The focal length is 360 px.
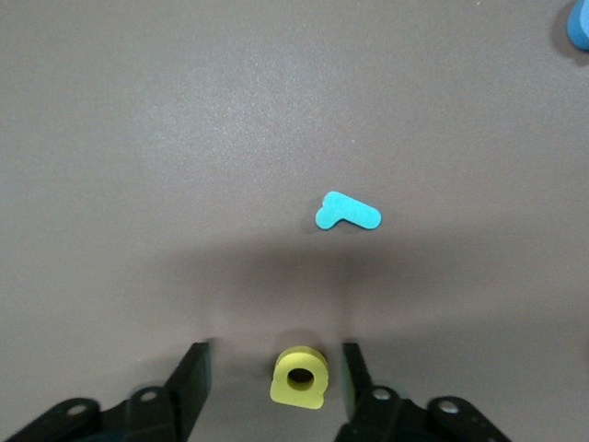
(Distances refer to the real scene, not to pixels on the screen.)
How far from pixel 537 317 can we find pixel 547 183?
6.0cm

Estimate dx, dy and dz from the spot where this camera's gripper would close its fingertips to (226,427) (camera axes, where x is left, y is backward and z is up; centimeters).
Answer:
(2.2, 0.0, -3.2)

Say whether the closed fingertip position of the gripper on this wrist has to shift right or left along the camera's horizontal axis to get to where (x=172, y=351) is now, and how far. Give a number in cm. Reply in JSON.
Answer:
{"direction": "left", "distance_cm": 4.6}

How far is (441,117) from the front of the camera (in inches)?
6.00

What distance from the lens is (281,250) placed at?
0.16 metres

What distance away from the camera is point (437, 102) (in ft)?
0.50

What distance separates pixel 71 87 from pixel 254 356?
14.1cm

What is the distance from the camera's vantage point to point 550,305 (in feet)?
0.53

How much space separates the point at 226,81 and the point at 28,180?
9.7 centimetres

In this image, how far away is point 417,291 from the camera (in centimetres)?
15.9

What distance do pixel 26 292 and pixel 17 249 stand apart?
2.0 cm

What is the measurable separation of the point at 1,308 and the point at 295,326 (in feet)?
0.43

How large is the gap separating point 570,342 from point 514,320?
0.091 ft

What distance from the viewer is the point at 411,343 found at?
0.16m

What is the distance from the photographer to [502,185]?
0.15 metres

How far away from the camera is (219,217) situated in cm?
15.6

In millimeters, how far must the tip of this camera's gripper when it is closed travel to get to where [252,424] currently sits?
32

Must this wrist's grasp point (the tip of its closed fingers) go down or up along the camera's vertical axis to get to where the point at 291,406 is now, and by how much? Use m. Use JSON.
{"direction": "down", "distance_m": 0.022}

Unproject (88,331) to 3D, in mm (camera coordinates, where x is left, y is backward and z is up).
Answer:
(94, -160, -48)

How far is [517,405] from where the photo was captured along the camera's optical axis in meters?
0.16

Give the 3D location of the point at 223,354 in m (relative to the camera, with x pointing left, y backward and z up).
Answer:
(0.034, -0.161, -0.059)

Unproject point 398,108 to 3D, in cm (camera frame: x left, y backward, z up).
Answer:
(-4.3, -15.2, 5.0)
